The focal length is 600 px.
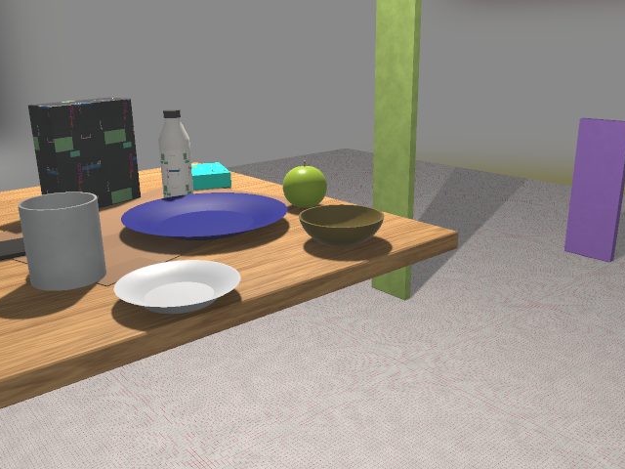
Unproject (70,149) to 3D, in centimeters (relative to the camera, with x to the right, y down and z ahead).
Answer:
(-41.4, -14.5, 101.4)

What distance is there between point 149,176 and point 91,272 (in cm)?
65.8

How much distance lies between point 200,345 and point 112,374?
0.380m

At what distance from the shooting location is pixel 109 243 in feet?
2.898

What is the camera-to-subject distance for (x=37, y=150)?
1023 mm

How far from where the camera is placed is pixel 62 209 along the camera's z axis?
2.255 ft

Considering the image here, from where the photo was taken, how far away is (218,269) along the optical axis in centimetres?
73.2

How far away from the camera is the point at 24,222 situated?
0.697 metres

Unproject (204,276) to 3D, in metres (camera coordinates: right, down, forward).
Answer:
(-0.132, 0.051, 0.731)

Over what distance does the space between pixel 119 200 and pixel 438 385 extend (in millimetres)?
1504

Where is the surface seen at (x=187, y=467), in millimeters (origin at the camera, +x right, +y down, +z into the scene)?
(-377, 700, 1788)

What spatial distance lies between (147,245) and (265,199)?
0.803 feet

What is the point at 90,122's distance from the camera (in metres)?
1.037

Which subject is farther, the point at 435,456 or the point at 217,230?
the point at 435,456

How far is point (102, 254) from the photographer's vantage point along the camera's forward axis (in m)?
0.748

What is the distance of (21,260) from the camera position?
81.8cm

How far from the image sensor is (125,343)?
0.595m

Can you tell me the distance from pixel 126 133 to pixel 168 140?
0.100 m

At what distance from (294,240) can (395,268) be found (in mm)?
156
